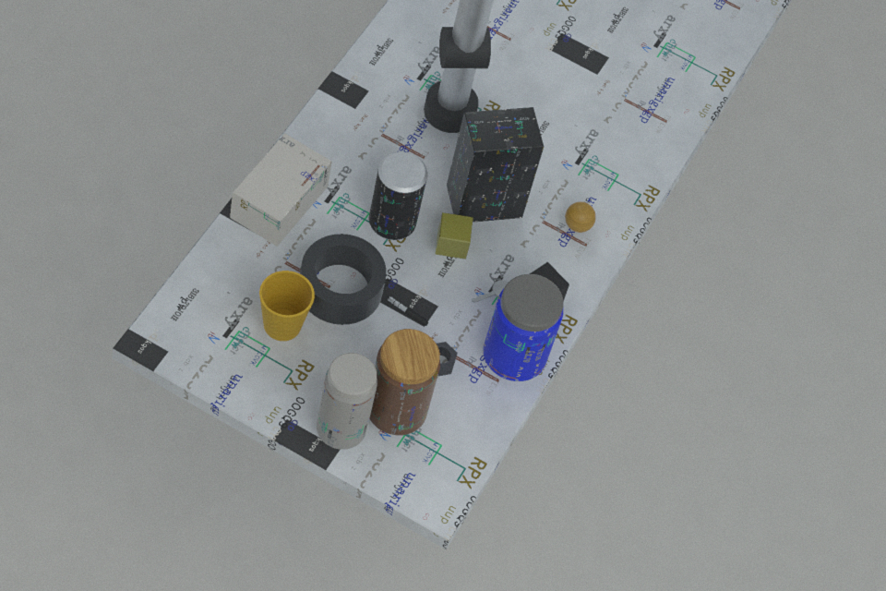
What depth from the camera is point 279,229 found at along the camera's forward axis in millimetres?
2810

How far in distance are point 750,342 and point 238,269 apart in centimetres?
119.9

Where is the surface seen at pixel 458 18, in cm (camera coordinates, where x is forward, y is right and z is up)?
(281.5, 2.0, 37.0)

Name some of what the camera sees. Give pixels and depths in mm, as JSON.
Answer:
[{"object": "ball", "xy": [580, 217], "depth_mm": 2894}, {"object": "box", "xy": [495, 163], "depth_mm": 2798}]

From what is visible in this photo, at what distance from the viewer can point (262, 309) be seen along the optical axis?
272.2 cm

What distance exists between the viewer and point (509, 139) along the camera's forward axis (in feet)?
9.131

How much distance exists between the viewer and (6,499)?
10.941 feet

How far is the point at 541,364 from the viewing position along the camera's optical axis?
2762 millimetres

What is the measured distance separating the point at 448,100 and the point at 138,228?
88.5 centimetres

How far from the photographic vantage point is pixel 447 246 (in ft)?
9.361

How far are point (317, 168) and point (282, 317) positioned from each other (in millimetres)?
251

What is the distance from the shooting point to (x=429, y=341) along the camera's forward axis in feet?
8.621

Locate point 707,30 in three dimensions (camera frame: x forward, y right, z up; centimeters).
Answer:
(315.8, 39.6, 39.6)

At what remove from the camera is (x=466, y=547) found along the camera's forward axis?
3403mm

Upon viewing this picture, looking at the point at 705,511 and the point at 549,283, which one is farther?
the point at 705,511

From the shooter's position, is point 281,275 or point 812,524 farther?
point 812,524

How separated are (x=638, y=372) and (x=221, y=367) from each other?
1089 millimetres

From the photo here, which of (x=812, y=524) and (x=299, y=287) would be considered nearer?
(x=299, y=287)
